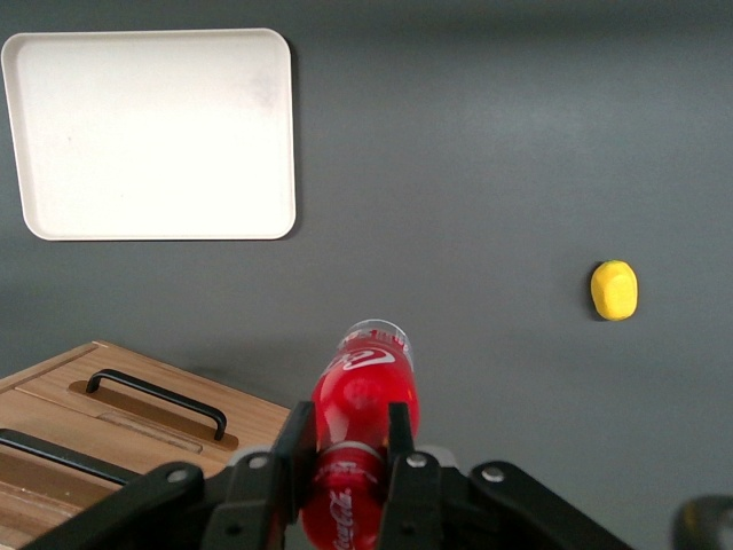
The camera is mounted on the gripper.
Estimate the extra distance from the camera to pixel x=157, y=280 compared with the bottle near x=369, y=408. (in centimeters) 44.6 cm
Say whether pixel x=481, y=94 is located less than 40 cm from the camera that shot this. no
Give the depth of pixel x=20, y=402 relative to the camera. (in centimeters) 45.7 cm
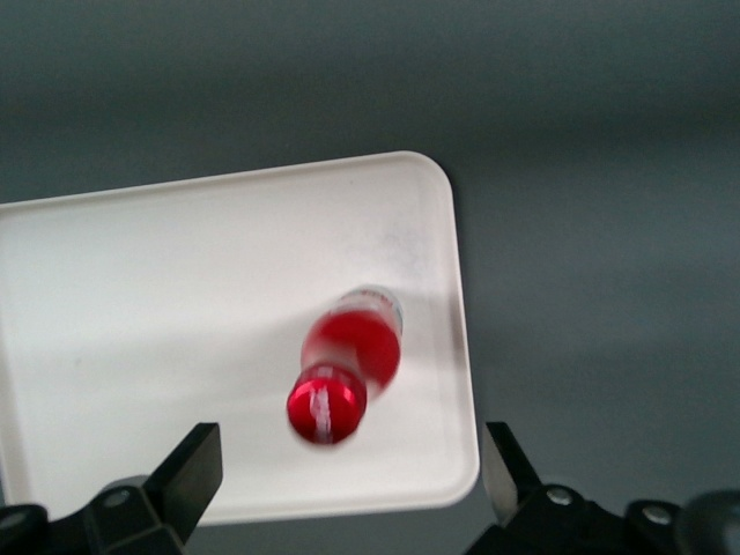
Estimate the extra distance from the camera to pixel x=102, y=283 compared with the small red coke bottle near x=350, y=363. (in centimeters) 17.2 cm
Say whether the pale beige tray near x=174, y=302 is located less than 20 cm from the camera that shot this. no
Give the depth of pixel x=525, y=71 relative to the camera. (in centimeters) 31.8 cm
